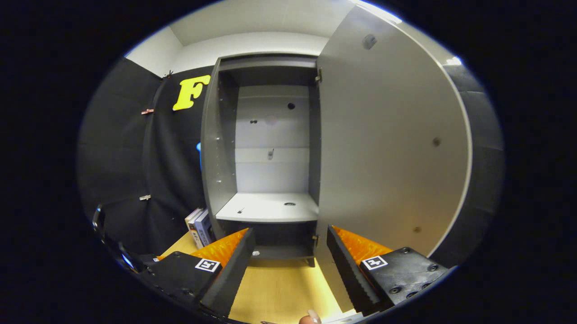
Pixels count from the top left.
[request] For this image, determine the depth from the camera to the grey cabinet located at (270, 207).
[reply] 47.7 cm
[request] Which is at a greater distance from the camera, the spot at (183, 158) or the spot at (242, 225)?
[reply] The spot at (183, 158)
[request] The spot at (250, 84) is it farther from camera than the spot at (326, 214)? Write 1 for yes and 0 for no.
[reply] 1
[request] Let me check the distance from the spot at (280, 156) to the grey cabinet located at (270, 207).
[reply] 28.3 cm
